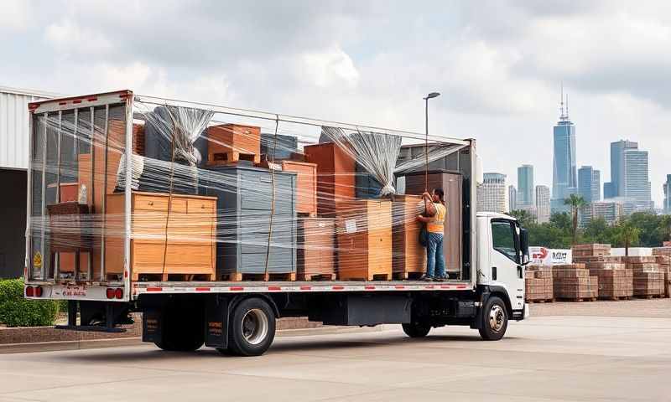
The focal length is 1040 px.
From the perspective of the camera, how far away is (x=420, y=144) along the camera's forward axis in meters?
19.3

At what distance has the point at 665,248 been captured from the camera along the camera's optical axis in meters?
65.9

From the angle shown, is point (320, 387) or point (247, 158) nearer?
point (320, 387)

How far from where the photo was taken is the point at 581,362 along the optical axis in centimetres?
1552

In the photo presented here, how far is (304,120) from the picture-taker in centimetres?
1659

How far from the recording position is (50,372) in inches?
542

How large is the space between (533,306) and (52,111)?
24.3 meters

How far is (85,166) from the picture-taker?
49.4 ft

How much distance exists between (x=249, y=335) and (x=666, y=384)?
6.51 meters

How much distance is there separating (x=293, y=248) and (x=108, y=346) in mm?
4596

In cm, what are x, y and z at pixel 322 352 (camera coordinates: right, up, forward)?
(-22, -257, 1758)

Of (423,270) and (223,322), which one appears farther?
(423,270)

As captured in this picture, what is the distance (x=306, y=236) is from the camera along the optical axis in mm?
16656

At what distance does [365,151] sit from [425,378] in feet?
18.7

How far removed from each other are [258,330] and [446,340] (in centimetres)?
577

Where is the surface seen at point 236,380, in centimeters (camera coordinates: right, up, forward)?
(-122, -221, 1273)

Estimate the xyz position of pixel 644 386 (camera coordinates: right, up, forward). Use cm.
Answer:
(361, -217, 1210)

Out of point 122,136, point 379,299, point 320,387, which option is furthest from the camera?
point 379,299

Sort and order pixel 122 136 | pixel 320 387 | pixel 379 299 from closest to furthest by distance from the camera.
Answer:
1. pixel 320 387
2. pixel 122 136
3. pixel 379 299

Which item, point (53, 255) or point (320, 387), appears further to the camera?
point (53, 255)

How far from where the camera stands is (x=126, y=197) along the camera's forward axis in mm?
14227

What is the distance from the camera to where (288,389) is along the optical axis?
11859 millimetres

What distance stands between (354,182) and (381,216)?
2.44ft
